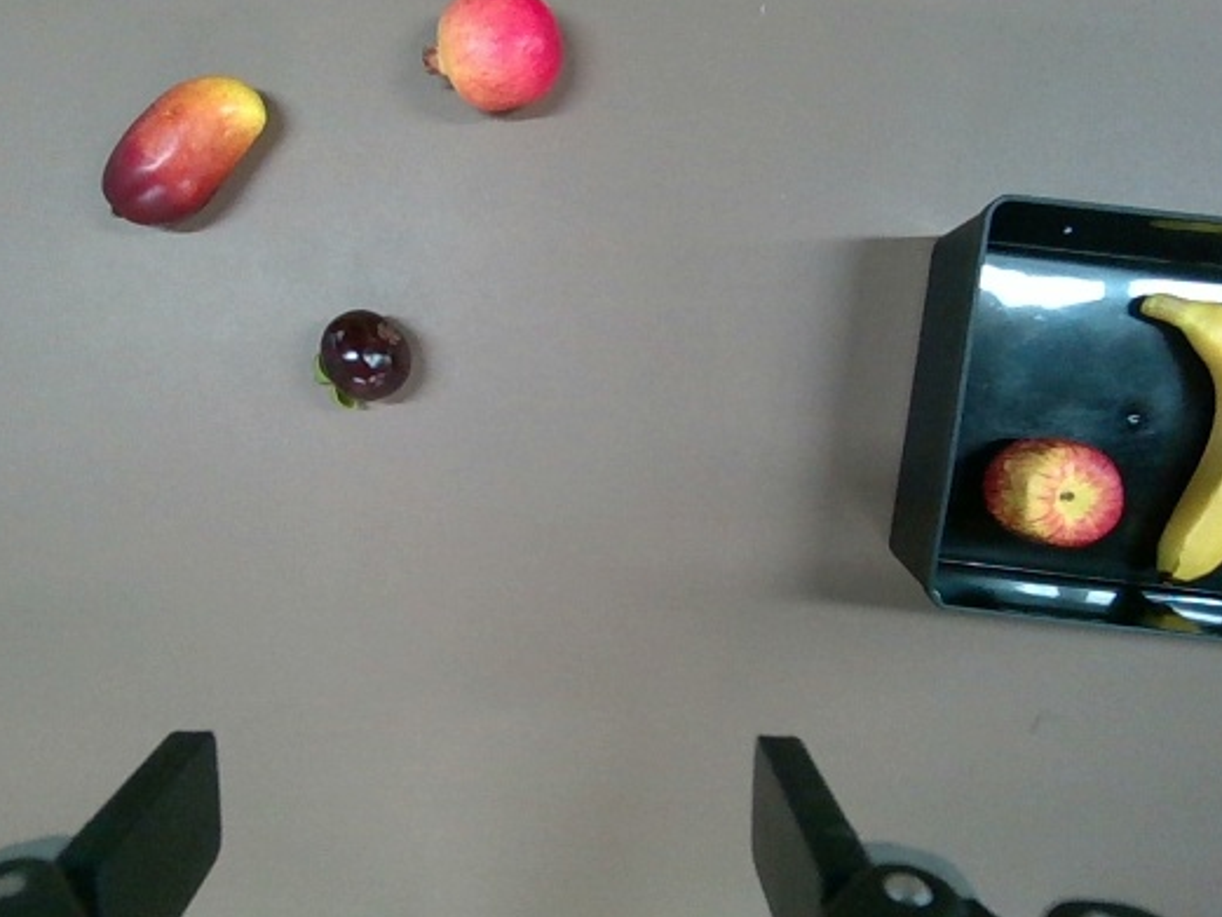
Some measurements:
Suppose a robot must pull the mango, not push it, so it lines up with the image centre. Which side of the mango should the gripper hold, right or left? right
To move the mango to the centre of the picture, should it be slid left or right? right
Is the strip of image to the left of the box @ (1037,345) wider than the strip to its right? yes
